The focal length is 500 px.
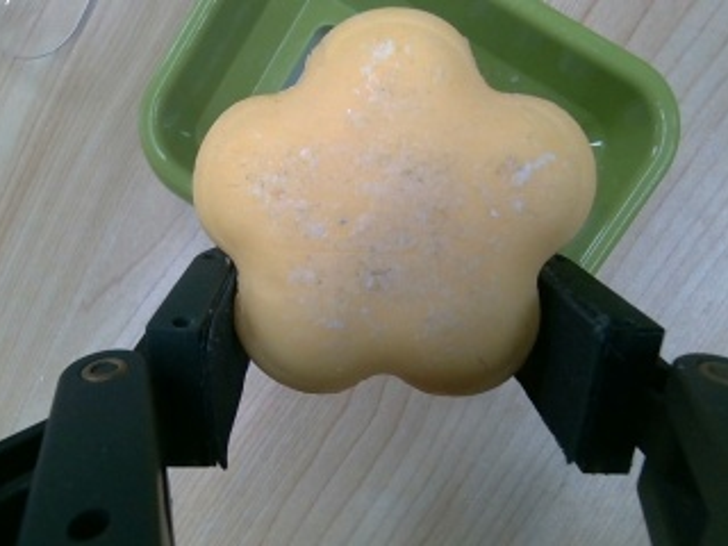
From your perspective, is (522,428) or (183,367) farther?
(522,428)

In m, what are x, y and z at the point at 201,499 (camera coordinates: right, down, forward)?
(-0.059, 0.082, 0.175)

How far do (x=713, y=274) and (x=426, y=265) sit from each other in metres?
0.14

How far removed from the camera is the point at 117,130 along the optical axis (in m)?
0.17

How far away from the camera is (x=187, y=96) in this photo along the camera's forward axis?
13.7 cm

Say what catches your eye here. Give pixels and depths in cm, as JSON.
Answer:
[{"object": "green soap dish", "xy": [631, 103], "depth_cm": 13.1}, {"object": "flower-shaped orange soap", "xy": [392, 205], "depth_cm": 6.4}]

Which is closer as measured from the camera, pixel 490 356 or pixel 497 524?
pixel 490 356

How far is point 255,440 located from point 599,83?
0.15 metres

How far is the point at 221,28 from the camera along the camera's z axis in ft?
0.44

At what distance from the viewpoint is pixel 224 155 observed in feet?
0.21

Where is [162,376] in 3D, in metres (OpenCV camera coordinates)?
(-0.028, 0.014, 0.067)

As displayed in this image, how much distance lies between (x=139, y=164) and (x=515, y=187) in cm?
14.3

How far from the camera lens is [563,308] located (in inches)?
2.96

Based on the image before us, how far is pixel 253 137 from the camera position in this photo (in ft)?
0.21

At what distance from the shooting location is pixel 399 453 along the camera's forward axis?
172 mm

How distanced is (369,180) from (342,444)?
0.13 meters

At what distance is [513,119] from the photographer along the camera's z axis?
0.07 meters
